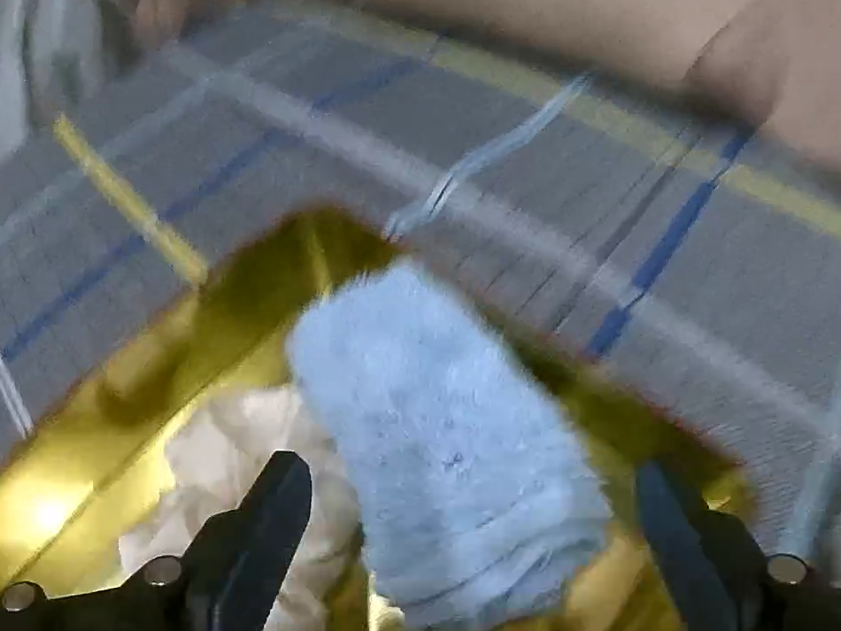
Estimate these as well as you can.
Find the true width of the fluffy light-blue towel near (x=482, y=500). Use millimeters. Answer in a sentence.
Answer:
In reality, the fluffy light-blue towel near (x=482, y=500) is 62 millimeters wide.
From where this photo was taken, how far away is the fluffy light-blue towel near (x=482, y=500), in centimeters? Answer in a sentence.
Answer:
Seen from the camera, the fluffy light-blue towel near (x=482, y=500) lies at a depth of 14.0 centimeters.
